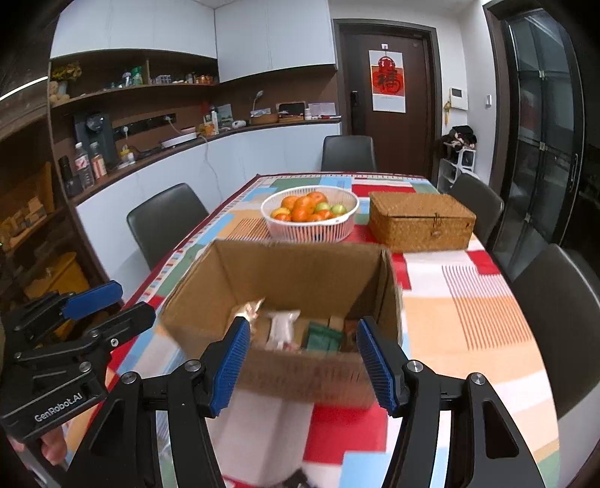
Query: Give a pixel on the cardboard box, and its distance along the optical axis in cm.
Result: (300, 270), 30.4 cm
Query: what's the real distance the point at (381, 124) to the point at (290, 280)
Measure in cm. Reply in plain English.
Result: 225.8 cm
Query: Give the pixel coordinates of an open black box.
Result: I can't answer that: there isn't an open black box in the photo.
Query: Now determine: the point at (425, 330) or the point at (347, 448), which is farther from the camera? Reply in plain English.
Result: It would be the point at (425, 330).
